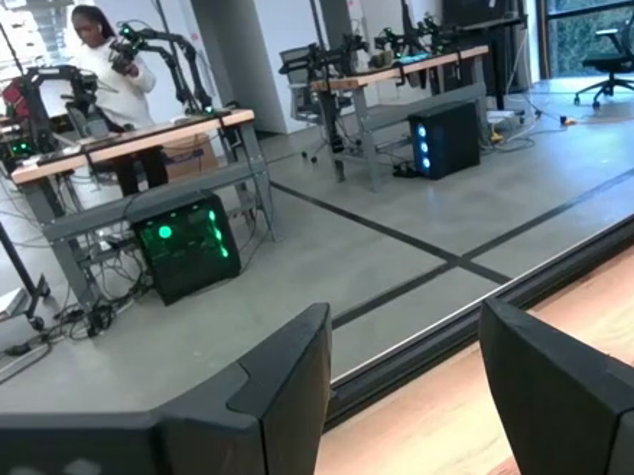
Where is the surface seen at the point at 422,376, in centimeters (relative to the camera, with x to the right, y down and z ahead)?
(8.1, 10.6, 35.1)

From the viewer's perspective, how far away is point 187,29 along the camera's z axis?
19.744ft

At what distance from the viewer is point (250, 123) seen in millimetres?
2917

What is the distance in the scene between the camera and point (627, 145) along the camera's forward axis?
10.790 feet

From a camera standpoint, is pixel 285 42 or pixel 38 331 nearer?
pixel 38 331

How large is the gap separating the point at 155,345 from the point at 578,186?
258.7cm

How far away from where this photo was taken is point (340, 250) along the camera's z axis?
2.763 metres

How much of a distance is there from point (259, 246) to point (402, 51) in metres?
2.020

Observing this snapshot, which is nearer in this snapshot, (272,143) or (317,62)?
(317,62)

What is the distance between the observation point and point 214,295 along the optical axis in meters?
2.639

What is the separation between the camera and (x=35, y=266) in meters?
3.239

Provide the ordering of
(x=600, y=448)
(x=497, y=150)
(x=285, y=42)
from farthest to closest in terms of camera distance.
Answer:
(x=285, y=42), (x=497, y=150), (x=600, y=448)

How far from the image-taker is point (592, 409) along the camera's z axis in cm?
5.9

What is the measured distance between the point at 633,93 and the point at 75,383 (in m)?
5.341

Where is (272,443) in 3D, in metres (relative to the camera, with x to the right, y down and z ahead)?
(-0.006, 0.028, 0.063)

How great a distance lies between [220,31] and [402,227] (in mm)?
4638

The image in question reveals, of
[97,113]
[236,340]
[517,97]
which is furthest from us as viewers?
[517,97]

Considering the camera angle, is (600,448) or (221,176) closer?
(600,448)

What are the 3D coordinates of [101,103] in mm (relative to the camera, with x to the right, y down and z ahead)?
(-1317, -828, 3004)

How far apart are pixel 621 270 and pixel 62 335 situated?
9.152 ft

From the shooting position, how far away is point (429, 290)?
2104 mm

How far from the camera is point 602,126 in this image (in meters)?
3.848

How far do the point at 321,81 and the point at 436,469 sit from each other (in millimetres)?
3669
